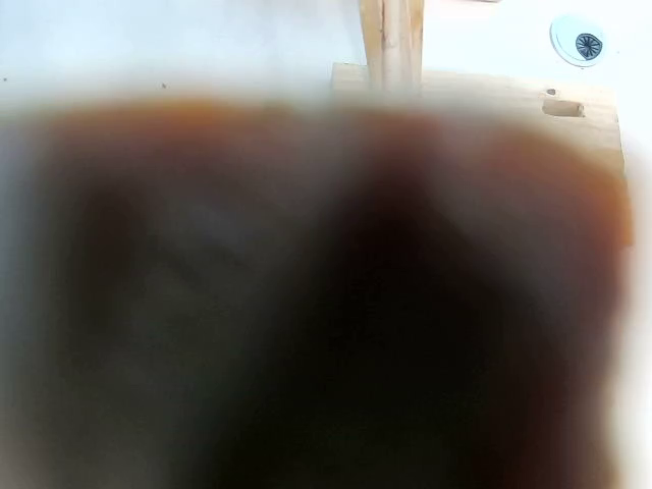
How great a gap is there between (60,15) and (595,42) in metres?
0.413

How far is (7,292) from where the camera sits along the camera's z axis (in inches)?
6.81

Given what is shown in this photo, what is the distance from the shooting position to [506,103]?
0.221 metres

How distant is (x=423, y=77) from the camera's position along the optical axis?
0.733 ft

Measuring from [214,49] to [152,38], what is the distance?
0.154 feet

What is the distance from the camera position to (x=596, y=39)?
240 mm

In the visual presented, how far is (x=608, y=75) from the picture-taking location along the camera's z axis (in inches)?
9.36

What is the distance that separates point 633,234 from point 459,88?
0.162 meters

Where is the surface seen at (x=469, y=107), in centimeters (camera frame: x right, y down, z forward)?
(9.6, -10.4, 21.8)

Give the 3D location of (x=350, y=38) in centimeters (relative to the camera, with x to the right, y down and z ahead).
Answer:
(1.4, -15.9, 22.6)

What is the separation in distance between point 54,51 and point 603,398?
441 mm

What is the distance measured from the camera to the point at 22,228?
0.183m

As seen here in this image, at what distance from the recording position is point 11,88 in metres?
0.204

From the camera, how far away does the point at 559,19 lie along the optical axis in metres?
0.239

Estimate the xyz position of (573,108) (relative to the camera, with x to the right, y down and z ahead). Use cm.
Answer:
(17.9, -11.0, 22.9)

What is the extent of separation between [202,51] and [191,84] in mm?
31

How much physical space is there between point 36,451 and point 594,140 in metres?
0.368

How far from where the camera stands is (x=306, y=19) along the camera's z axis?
22.9cm
